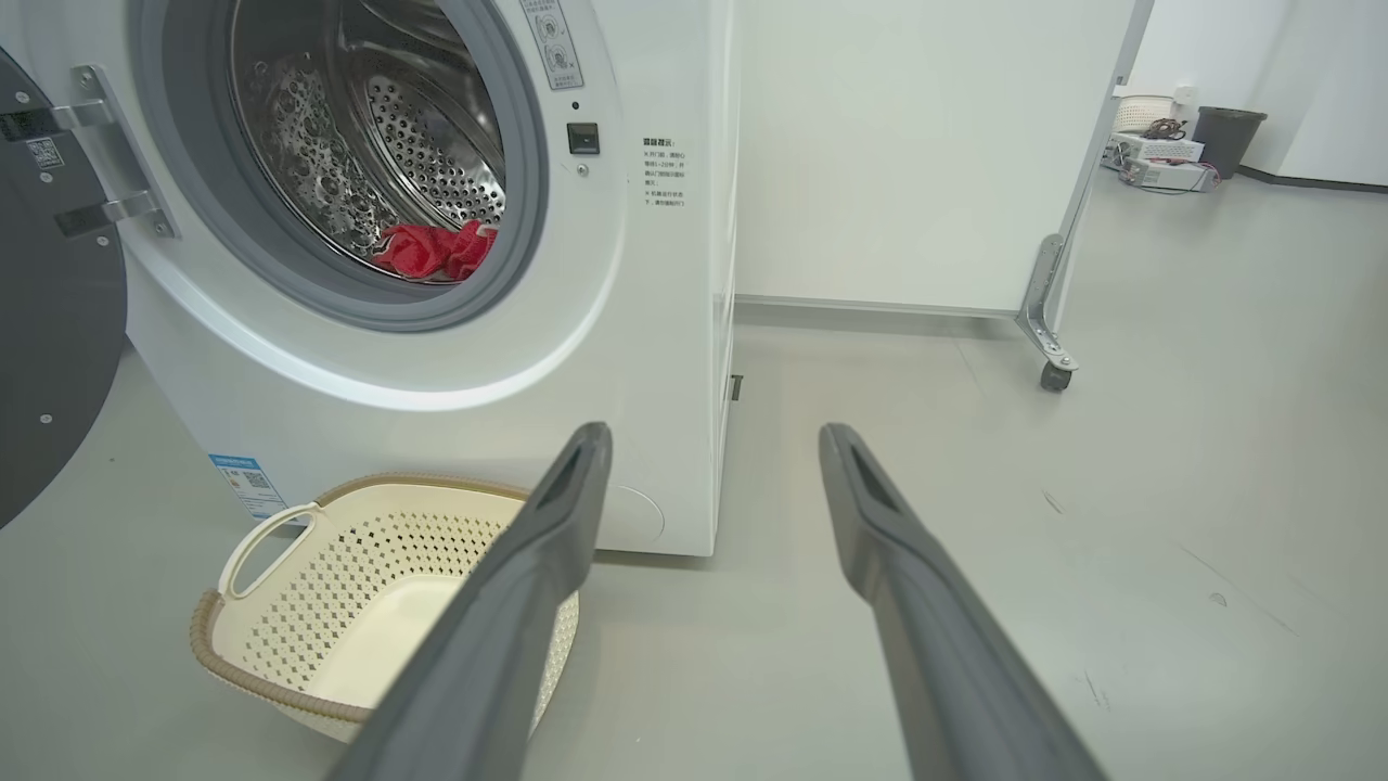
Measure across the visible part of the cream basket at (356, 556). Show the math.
Actual span ≈ 21.4 cm
Edges: (255, 696), (416, 475)
Apparent span = sqrt((416 - 255)^2 + (696 - 475)^2) = 273 px
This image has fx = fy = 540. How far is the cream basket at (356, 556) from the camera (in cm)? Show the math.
Depth = focal length * actual span / apparent span = 540 * 21.4 / 273 = 42.3 cm
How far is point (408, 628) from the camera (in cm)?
52.5
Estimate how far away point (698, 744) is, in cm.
43.9
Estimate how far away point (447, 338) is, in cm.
45.7
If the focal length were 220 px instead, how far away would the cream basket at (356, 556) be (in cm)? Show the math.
Depth = focal length * actual span / apparent span = 220 * 21.4 / 273 = 17.2 cm
